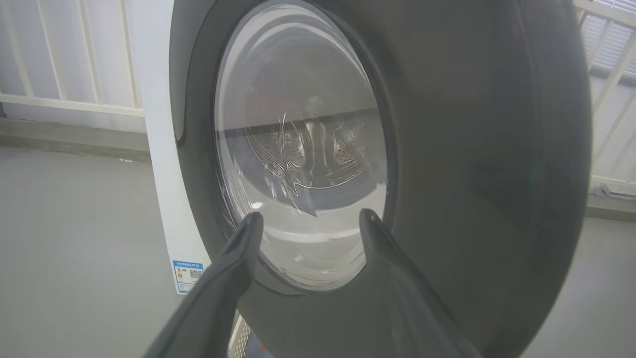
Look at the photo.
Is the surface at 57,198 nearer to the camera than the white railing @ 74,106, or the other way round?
the surface at 57,198
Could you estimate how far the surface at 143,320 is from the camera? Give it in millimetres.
549 mm
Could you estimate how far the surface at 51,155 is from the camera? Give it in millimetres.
1194 mm
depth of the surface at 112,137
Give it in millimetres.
1319 mm
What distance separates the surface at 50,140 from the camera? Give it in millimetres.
1202 mm
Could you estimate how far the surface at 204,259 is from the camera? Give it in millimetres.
543 mm
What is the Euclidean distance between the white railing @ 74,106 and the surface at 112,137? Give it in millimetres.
224 mm
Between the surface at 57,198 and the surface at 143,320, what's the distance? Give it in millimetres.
764 mm
